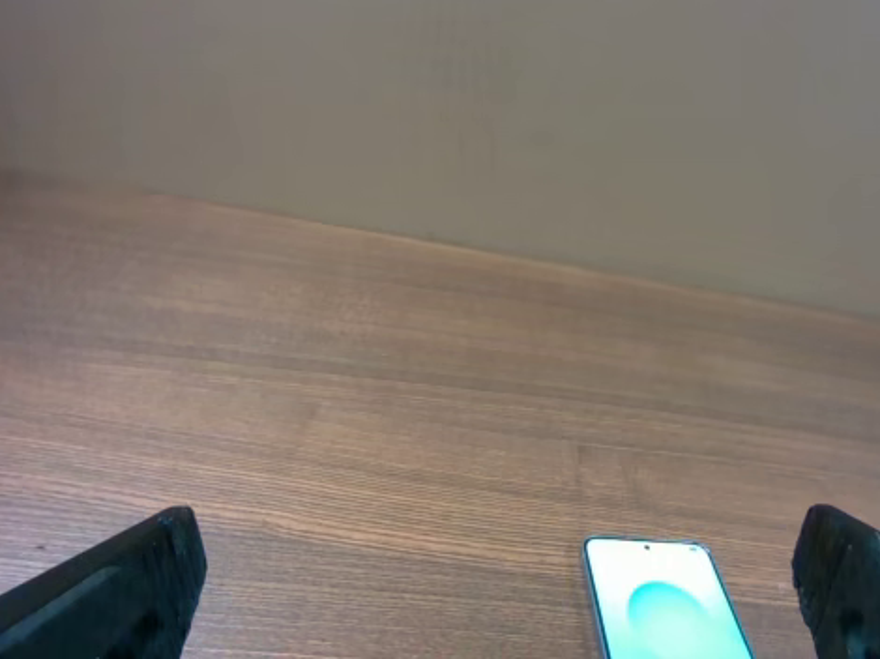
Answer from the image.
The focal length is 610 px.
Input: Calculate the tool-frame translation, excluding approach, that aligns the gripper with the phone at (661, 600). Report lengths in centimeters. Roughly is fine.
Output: right: 8 centimeters / down: 18 centimeters
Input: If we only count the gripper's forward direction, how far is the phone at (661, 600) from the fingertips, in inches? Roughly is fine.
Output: 5 inches
